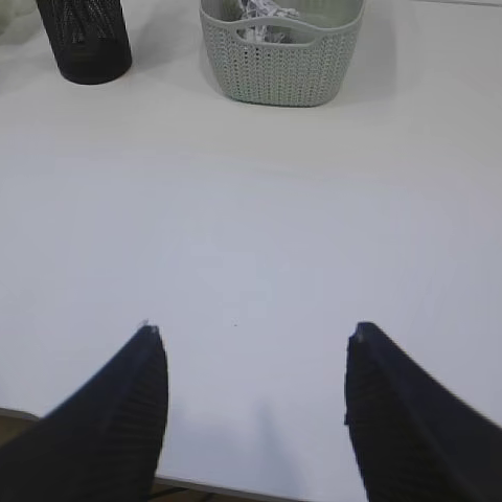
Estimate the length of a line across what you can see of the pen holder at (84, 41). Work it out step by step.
True size ~ 7.4 cm
Edges: (52, 45), (125, 30)
Apparent size = sqrt((125 - 52)**2 + (45 - 30)**2) = 75 px
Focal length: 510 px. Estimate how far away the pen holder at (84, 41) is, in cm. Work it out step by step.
Distance = focal length * true size / apparent size = 510 * 7.4 / 75 = 50.3 cm
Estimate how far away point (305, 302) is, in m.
0.38
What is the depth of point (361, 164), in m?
0.47
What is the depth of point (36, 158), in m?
0.47
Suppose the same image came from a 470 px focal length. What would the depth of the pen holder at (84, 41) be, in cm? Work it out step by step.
Distance = focal length * true size / apparent size = 470 * 7.4 / 75 = 46.4 cm
